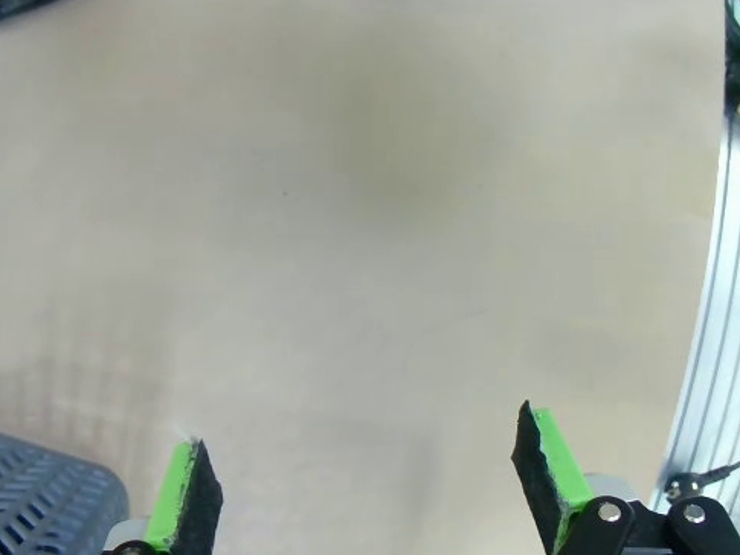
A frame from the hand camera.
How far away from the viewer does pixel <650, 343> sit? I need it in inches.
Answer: 11.7 inches.
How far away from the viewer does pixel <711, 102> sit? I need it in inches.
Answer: 11.7 inches.
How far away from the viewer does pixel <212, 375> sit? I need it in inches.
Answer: 10.5 inches.
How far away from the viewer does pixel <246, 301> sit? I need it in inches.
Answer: 10.5 inches.
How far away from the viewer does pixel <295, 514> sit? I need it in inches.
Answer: 10.8 inches.
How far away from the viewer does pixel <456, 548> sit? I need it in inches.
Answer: 11.4 inches.
